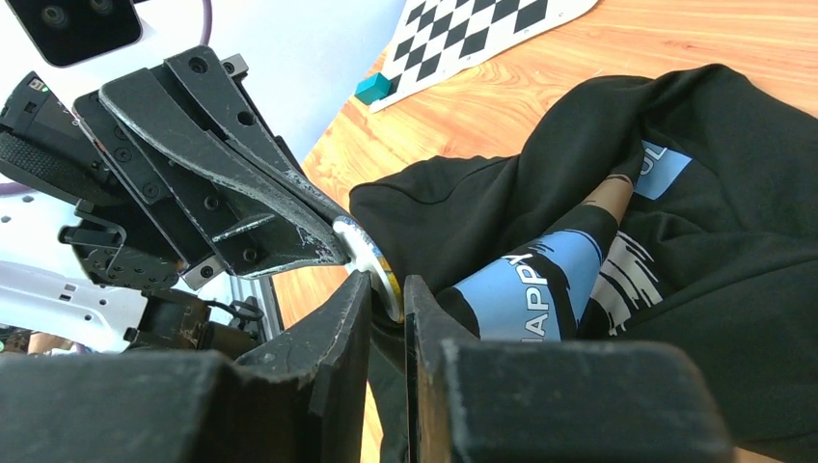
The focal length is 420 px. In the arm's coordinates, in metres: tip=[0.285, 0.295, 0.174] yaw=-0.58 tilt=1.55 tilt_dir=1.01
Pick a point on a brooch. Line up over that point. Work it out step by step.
Brooch: pixel (369, 262)
Where the gripper would land: (581, 384)
Offset right in the image ~ 0.000 m
Offset up in the image ~ 0.002 m
Image right, in the arm's axes = (cos(yaw), sin(yaw)) = (cos(-0.58), sin(-0.58)) = (0.836, -0.548)
Image up, in the arm's axes = (-sin(yaw), cos(yaw)) = (0.548, 0.836)
Move = offset right * image right + offset up * image up = 0.000 * (0.836, -0.548) + 0.002 * (0.548, 0.836) = (0.001, 0.002) m
Target = tip + move = (0.285, 0.295) + (0.001, 0.002) = (0.286, 0.297) m
Distance to move = sqrt(0.001**2 + 0.002**2) = 0.002 m
Lined up before moving (within 0.02 m)? 0.002 < 0.02, so yes
